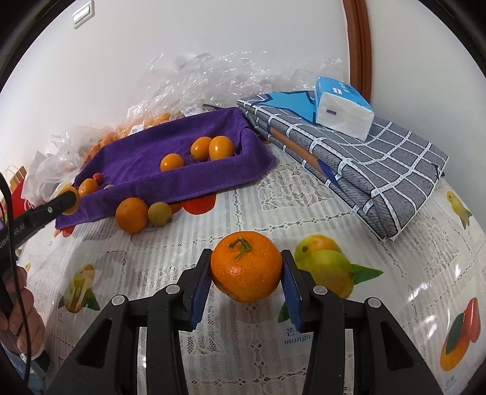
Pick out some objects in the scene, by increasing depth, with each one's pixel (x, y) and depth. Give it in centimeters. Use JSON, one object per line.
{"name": "gray checkered folded cloth", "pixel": [386, 177], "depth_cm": 15.6}
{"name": "blue white tissue pack", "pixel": [340, 107], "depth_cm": 21.7}
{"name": "purple towel", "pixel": [129, 166], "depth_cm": 28.8}
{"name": "clear plastic bag", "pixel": [161, 95], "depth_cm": 39.6}

